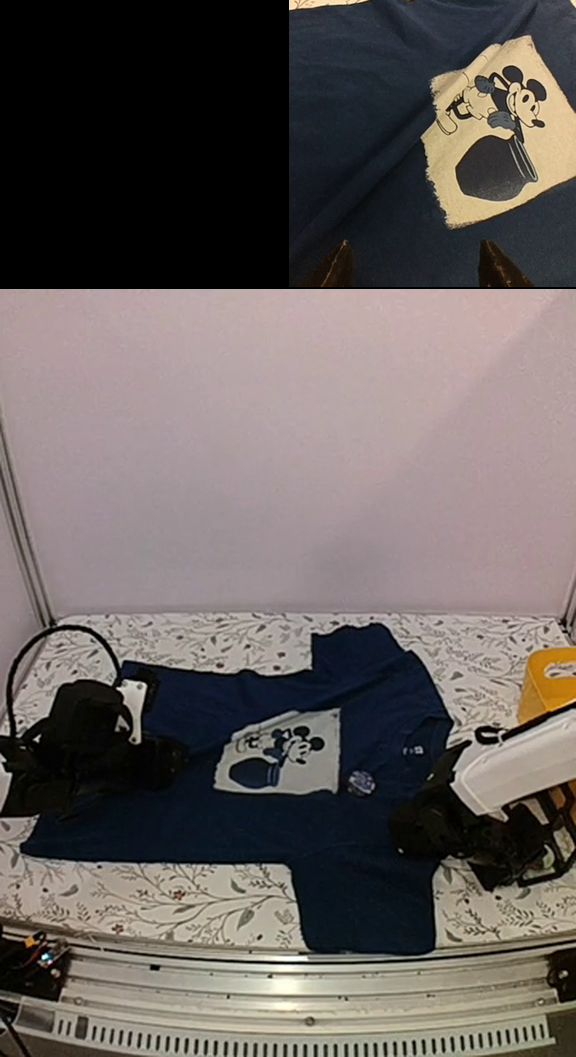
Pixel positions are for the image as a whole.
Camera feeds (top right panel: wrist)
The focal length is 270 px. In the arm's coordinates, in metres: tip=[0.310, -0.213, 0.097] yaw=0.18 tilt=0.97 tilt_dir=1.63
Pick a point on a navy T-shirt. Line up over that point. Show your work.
Navy T-shirt: at (325, 91)
Where the gripper would land: (394, 254)
Offset right in the picture ≈ -0.067 m
Offset up in the picture ≈ 0.131 m
Picture right, in the arm's axes = (cos(yaw), sin(yaw)) = (cos(0.18), sin(0.18)) = (0.984, 0.179)
Picture up, in the arm's axes = (-sin(yaw), cos(yaw)) = (-0.179, 0.984)
Move = offset right · picture right + offset up · picture up = -0.067 · (0.984, 0.179) + 0.131 · (-0.179, 0.984) = (-0.089, 0.117) m
New position = tip + move = (0.310, -0.213) + (-0.089, 0.117) = (0.221, -0.096) m
Length of the move = √((-0.089)² + 0.117²) = 0.147 m
Lined up already (within 0.02 m)? 0.147 ≥ 0.02, so no
